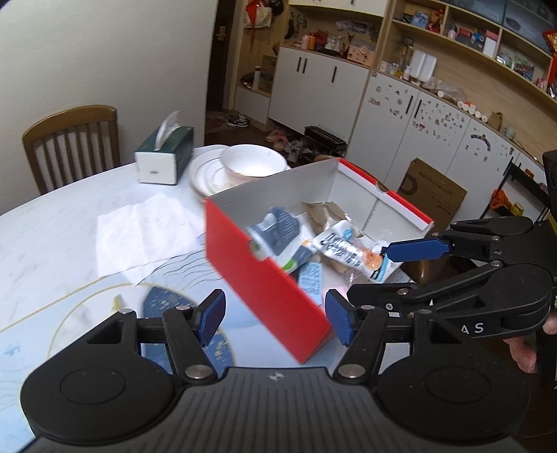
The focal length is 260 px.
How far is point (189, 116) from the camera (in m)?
1.200
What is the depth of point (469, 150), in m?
1.294
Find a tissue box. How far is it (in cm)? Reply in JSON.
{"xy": [163, 166], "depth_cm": 45.8}
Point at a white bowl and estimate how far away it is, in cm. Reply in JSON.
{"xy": [248, 161], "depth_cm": 46.6}
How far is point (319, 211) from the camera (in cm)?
43.5
